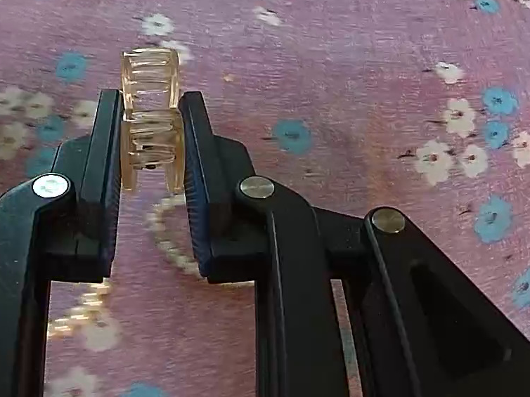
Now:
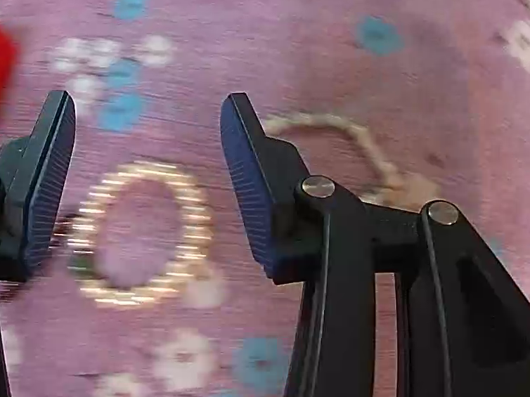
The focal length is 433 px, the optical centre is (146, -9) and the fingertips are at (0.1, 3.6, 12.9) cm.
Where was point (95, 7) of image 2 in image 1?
[37, 61]
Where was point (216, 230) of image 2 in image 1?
[116, 284]
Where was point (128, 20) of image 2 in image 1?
[66, 80]
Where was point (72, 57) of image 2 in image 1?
[9, 104]
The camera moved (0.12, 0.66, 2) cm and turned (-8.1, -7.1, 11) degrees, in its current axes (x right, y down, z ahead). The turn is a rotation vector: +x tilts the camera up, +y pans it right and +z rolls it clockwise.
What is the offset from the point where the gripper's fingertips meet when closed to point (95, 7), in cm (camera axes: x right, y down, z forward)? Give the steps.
Match in image 1: (37, 61)
Lens distortion: small
With the camera's turn undone = (37, 61) rotated by (8.1, 7.1, -11) degrees = (103, 12)
Disparity in x = 103 − 95 = 8 px, too small to triangulate
Depth by eye ≈ 29.6 cm
Right of the camera = (x − centre x) × depth / focal length = (95 − 146) × 29.6 / 433 = -3.5 cm
Down from the camera = (y − centre y) × depth / focal length = (7 − (-9)) × 29.6 / 433 = 1.1 cm
Offset = (right, down, depth) − fingertips = (-3.5, 1.1, 29.6) − (0.1, 3.6, 12.9) = (-3.6, -2.5, 16.7) cm
Between the fingers? no
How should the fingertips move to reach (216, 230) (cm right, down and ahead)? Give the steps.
Match in image 1: (116, 284)
Lens distortion: too large to triangulate
Depth by eye ≈ 16.3 cm
Right of the camera ≈ 3.0 cm
Down from the camera ≈ 10.2 cm
Offset = (right, down, depth) − fingertips = (3.0, 10.2, 16.3) − (0.1, 3.6, 12.9) = (2.9, 6.6, 3.4) cm
Between the fingers? no
